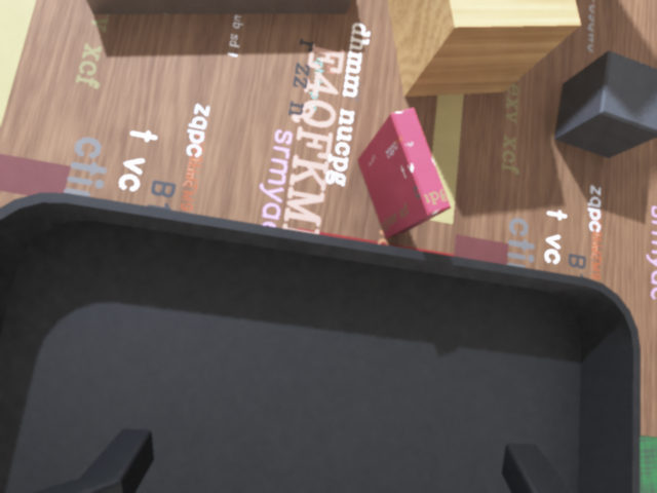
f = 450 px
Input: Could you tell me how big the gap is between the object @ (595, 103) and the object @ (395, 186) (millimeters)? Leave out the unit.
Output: 95
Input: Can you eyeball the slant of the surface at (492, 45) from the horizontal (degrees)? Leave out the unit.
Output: 90
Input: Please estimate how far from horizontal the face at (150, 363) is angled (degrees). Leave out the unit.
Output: 0
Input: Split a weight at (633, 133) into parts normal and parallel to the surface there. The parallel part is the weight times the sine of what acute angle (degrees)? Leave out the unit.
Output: 90
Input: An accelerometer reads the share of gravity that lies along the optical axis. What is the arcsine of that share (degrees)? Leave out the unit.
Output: 76
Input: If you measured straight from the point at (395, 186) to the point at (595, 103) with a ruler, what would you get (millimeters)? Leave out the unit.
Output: 109
